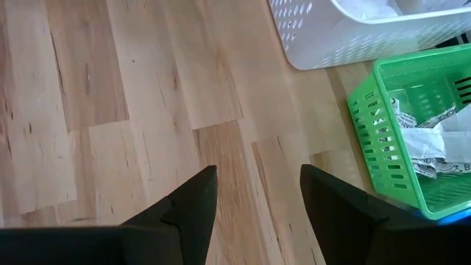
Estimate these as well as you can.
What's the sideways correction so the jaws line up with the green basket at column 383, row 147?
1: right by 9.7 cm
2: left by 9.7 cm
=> 1
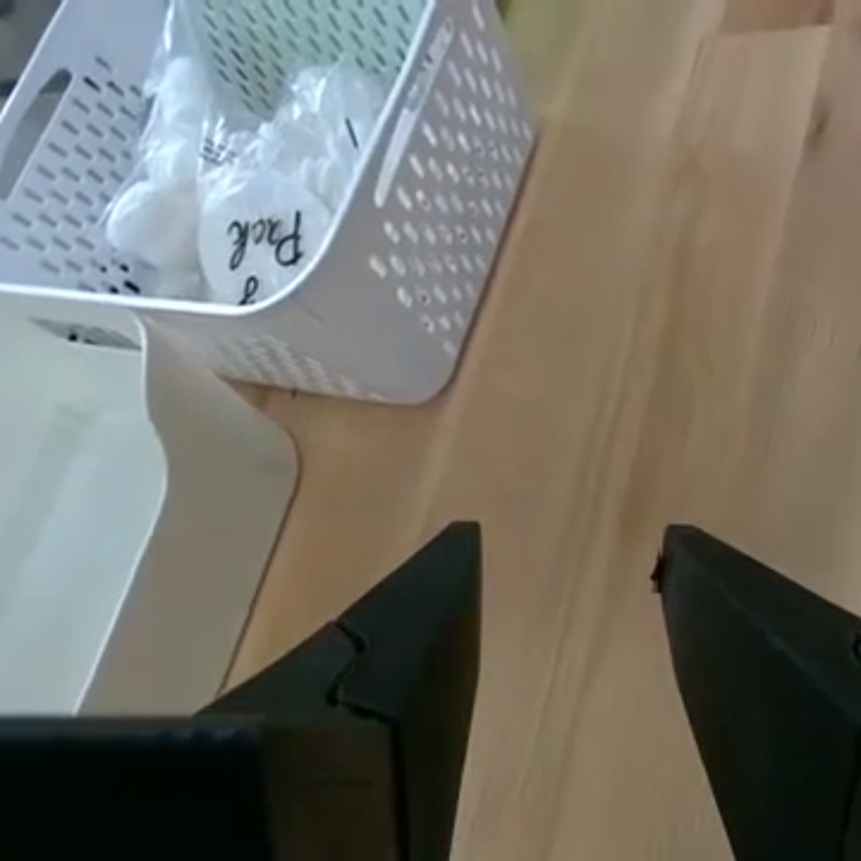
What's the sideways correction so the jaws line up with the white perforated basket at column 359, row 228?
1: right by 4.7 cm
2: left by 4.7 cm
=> 2
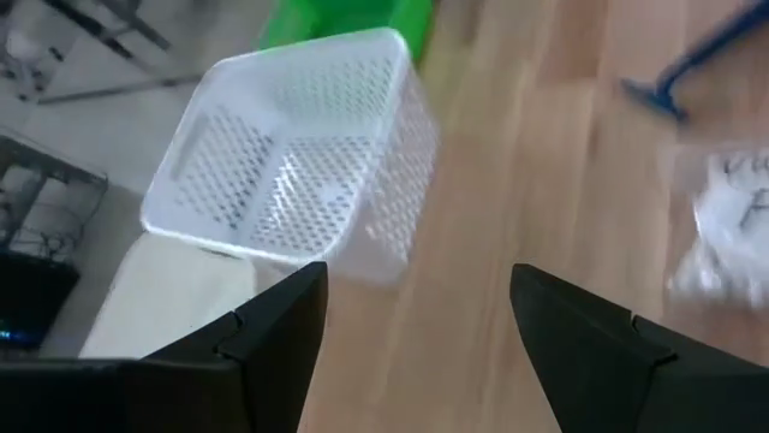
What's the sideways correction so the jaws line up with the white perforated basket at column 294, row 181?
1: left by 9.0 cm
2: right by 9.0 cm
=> 1
